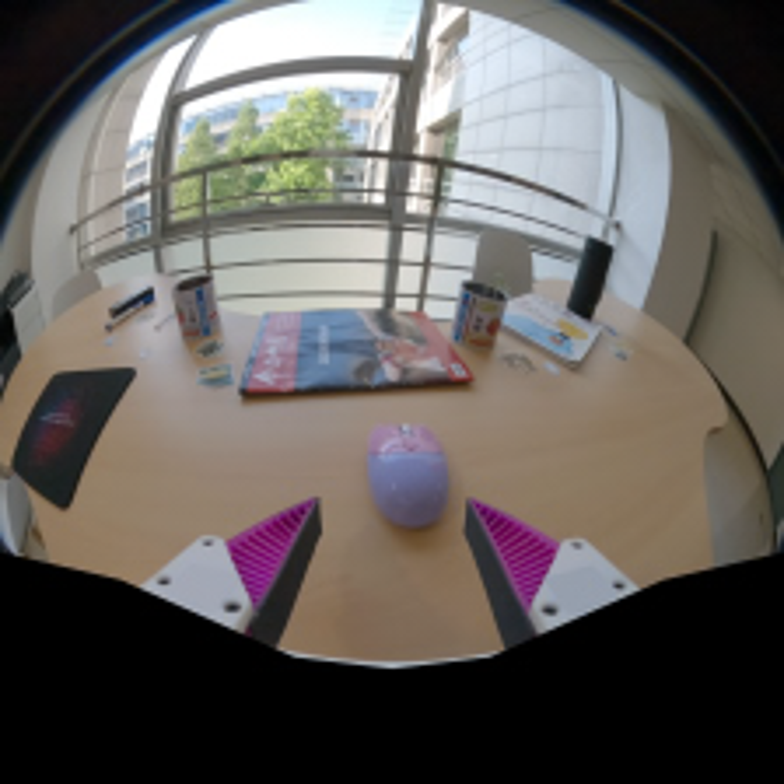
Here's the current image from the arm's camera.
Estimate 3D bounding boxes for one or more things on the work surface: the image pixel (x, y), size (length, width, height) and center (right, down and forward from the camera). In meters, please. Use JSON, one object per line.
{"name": "purple computer mouse", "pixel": [407, 467], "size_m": [0.092, 0.059, 0.034], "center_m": [0.011, 0.066, 0.241]}

